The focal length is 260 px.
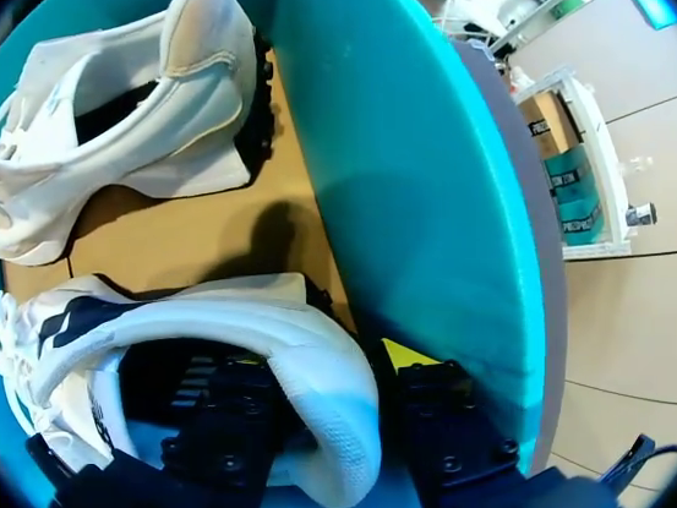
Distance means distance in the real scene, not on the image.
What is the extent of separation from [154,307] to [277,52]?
19.6 cm

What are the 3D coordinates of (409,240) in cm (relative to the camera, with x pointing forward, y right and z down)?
(8.2, 2.3, -0.4)

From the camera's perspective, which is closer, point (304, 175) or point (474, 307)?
point (474, 307)

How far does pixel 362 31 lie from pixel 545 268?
1.074 feet

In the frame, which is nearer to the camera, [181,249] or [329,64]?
[329,64]

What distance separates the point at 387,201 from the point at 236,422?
8.7 cm

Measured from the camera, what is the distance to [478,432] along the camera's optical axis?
0.173ft

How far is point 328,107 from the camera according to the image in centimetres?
10.6

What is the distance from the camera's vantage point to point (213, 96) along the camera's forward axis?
78 millimetres

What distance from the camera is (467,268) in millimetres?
60

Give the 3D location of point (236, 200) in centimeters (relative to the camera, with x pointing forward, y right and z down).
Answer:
(15.7, -6.6, -3.5)

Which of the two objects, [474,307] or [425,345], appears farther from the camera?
[425,345]

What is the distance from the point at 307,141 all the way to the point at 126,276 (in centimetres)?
15.4

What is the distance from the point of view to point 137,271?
136 mm

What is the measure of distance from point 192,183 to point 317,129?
80mm

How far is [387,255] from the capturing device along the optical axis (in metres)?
0.101

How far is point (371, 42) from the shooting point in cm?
5.9

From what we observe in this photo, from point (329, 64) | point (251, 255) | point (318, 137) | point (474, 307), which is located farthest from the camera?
point (251, 255)

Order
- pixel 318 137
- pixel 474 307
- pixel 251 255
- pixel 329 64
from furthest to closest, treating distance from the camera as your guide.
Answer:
pixel 251 255 > pixel 318 137 > pixel 329 64 > pixel 474 307

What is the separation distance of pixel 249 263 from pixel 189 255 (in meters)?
0.041

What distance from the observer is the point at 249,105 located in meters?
0.103

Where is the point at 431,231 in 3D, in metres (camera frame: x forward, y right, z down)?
(0.070, 0.026, -0.006)

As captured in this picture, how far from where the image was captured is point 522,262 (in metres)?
0.045
